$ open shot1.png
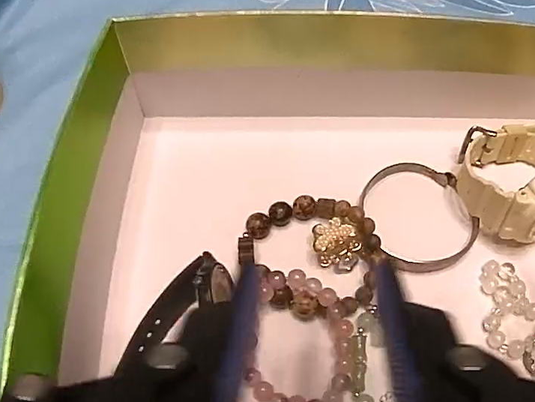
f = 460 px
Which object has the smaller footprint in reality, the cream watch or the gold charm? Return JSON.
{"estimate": "gold charm"}
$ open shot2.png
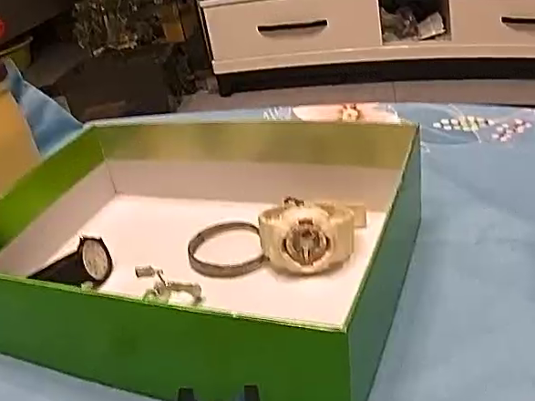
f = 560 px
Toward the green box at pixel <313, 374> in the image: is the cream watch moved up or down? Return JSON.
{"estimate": "down"}
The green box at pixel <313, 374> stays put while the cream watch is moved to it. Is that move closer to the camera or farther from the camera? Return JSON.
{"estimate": "closer"}
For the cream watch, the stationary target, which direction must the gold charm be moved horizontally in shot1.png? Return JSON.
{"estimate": "right"}
